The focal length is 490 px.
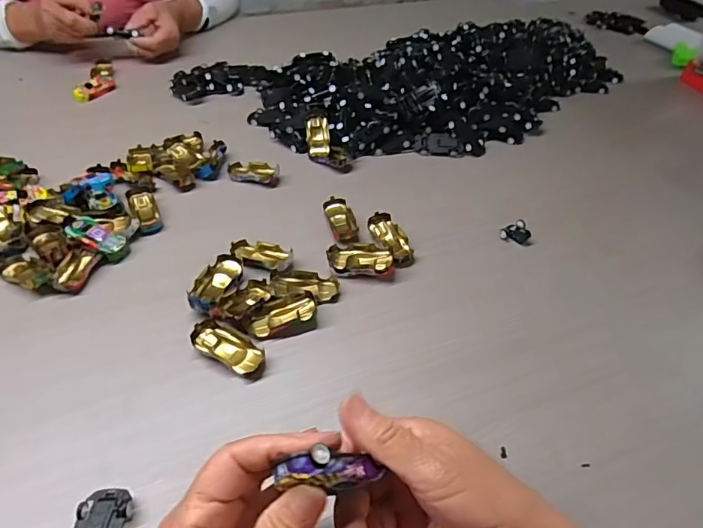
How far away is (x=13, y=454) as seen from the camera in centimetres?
35.4

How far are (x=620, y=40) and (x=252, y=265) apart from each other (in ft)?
2.96

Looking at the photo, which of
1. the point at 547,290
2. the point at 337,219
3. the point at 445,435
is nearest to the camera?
the point at 445,435

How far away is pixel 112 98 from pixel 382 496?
71.5 centimetres

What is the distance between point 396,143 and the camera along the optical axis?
2.124 feet

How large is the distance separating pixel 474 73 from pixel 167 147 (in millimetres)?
436

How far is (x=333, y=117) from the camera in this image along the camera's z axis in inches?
25.43

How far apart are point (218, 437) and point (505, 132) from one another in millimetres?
527

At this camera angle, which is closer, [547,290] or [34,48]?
[547,290]

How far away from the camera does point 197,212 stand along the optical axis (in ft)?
1.81

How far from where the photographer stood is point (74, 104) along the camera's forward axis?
0.73 m

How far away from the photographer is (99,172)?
21.76 inches

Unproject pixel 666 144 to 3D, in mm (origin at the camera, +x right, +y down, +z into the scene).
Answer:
(457, -173, 703)

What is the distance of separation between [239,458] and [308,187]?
390mm

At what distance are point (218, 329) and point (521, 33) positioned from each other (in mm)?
725

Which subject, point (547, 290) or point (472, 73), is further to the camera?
point (472, 73)

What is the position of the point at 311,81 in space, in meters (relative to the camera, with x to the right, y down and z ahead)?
(-0.058, -0.263, 0.706)

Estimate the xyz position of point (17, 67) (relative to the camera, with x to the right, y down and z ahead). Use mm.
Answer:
(-551, -324, 817)

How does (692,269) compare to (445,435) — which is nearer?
(445,435)

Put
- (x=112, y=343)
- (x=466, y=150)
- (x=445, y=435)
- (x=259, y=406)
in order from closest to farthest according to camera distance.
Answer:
(x=445, y=435), (x=259, y=406), (x=112, y=343), (x=466, y=150)

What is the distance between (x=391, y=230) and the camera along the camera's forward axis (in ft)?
1.71

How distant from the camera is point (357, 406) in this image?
0.850 ft

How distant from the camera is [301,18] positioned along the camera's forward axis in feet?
4.38
